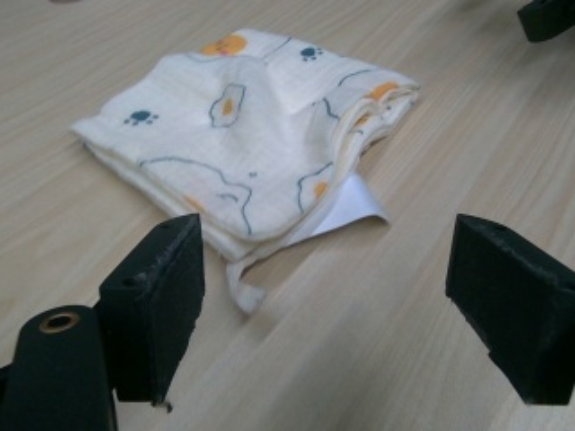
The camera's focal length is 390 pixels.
the cloth at (254, 135) camera distance - 19.4 cm
distance from camera to the white tag at (353, 202) - 17.4 cm
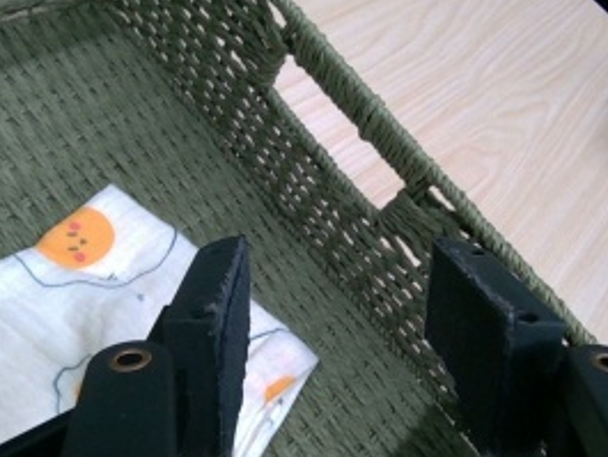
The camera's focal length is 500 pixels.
the woven basket at (361, 97) camera distance - 20.2 cm
distance from camera to the printed cloth at (56, 315) - 22.3 cm
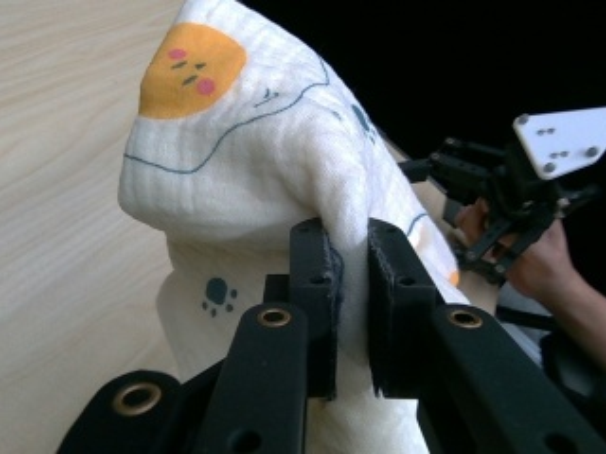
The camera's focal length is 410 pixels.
the surface at (351, 192) camera distance - 9.2 cm
distance from camera to the cloth at (256, 161) - 10.1 cm
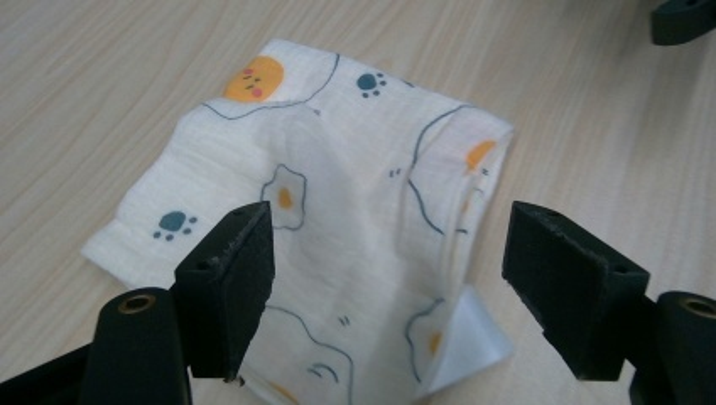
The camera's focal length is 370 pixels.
the cloth at (355, 210) camera distance - 15.5 cm
distance from camera to the surface at (137, 24) - 23.5 cm
